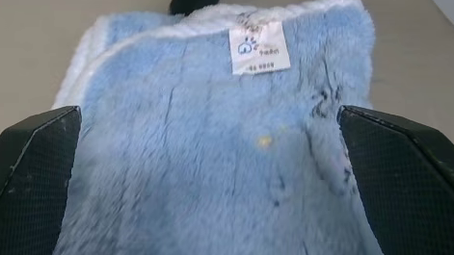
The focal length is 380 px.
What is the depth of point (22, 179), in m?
0.07
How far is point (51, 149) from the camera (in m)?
0.08
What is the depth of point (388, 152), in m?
0.08
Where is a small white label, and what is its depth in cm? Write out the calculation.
Pixel: (259, 47)
Endpoints: (229, 47), (284, 42)
Size in pixels = √((284 − 229)² + (47 − 42)²) = 55 px
Actual size ≈ 2.2 cm
Distance from the camera = focal length × actual size ÷ size in pixels = 380 × 2.2 ÷ 55 = 15.2 cm
